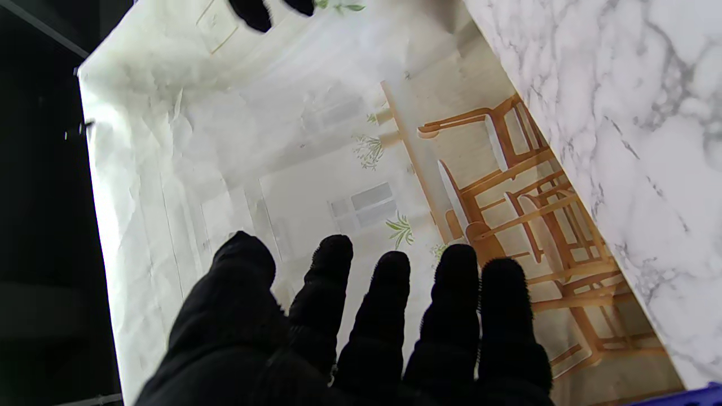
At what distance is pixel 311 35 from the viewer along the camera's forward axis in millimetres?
746

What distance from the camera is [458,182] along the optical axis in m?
0.677

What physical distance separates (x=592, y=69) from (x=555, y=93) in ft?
0.265

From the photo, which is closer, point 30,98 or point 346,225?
point 346,225

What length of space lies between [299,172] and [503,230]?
1.565 ft

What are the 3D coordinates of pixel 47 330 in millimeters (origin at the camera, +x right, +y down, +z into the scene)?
(-1831, 685, 1804)

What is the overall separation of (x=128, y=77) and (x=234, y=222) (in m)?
0.609

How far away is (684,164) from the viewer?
0.216 meters

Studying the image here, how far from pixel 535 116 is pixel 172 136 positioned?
2.780 ft

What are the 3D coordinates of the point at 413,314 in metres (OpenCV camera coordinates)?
(0.126, 0.213, 0.662)

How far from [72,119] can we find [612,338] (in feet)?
10.570

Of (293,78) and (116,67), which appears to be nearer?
(293,78)

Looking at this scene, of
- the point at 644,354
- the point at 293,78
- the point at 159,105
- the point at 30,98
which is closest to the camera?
the point at 644,354

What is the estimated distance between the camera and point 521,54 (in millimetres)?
393

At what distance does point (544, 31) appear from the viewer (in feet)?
1.063

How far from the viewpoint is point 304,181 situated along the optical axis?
74.3cm

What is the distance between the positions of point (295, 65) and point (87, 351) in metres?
2.284

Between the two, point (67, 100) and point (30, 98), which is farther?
point (67, 100)

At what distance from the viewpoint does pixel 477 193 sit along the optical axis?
0.665 metres

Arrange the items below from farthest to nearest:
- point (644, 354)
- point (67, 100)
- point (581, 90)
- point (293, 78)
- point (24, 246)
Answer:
point (67, 100), point (24, 246), point (293, 78), point (644, 354), point (581, 90)

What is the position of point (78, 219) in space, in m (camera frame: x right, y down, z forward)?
(-1.900, 0.026, 2.096)

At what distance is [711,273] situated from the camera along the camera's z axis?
0.751 feet

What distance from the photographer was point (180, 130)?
2.709ft
